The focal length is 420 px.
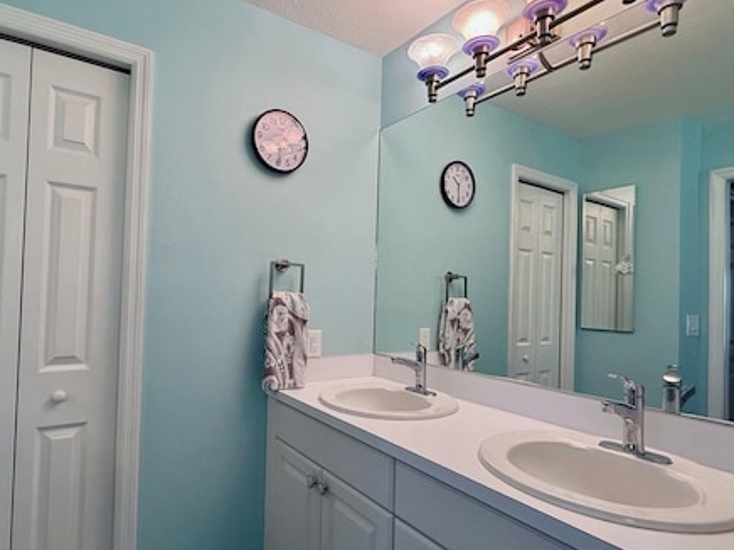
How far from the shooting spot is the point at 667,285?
3.81ft

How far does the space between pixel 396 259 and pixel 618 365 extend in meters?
0.93

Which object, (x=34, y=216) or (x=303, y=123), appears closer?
(x=34, y=216)

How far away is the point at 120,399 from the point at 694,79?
1.86 metres

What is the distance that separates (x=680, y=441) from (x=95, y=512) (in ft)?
5.57

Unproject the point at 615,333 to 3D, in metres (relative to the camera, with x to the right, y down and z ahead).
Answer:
(0.68, 0.17, 1.24)

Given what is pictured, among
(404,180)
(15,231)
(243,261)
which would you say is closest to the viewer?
(15,231)

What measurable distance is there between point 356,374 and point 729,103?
4.74ft

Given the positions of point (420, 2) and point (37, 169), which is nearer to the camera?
point (37, 169)

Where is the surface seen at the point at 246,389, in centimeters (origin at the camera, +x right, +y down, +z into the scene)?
(-47, 44, 155)

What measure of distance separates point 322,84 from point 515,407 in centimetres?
147

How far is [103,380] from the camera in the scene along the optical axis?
1311 millimetres

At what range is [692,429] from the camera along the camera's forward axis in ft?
3.49

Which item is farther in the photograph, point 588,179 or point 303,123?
point 303,123

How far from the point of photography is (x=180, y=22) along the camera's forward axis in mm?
1450

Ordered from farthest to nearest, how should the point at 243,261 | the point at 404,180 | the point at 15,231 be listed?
the point at 404,180 > the point at 243,261 > the point at 15,231

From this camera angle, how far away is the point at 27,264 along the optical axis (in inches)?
47.0

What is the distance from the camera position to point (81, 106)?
1300 millimetres

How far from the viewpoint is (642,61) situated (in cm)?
123

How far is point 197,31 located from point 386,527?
172 cm

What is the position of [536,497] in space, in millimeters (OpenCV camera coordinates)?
(298, 403, 785)

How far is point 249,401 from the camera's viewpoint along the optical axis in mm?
1566

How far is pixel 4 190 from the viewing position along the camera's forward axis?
1159 mm
